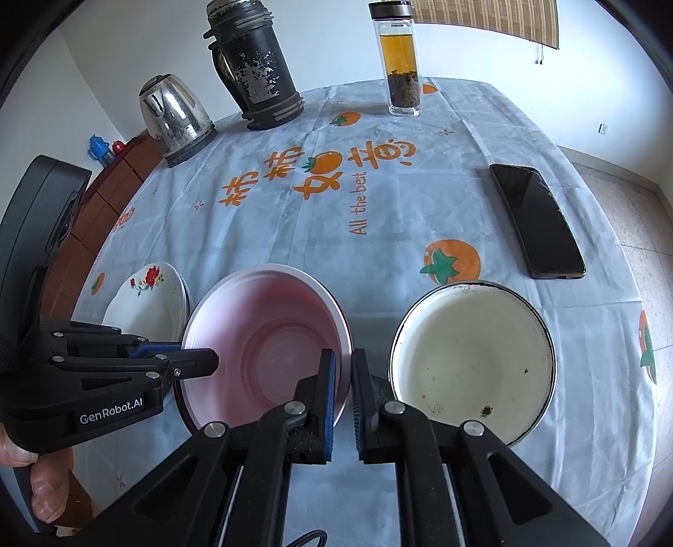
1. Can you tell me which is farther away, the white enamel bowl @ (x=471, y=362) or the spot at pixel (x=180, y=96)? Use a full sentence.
Between the white enamel bowl @ (x=471, y=362) and the spot at pixel (x=180, y=96), the more distant from the lens is the spot at pixel (x=180, y=96).
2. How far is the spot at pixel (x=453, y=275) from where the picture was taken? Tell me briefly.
The spot at pixel (x=453, y=275) is at a depth of 0.205m.
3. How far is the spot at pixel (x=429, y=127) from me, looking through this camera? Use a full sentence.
From where the picture was taken, the spot at pixel (x=429, y=127) is about 0.328m away.
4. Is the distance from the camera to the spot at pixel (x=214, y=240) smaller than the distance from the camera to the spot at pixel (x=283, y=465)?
No
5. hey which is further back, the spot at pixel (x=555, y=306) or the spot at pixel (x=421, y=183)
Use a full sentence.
Between the spot at pixel (x=421, y=183) and the spot at pixel (x=555, y=306), the one that lies farther from the camera is the spot at pixel (x=421, y=183).
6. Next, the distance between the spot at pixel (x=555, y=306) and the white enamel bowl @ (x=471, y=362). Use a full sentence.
The estimated distance from the white enamel bowl @ (x=471, y=362) to the spot at pixel (x=555, y=306) is 0.099m.
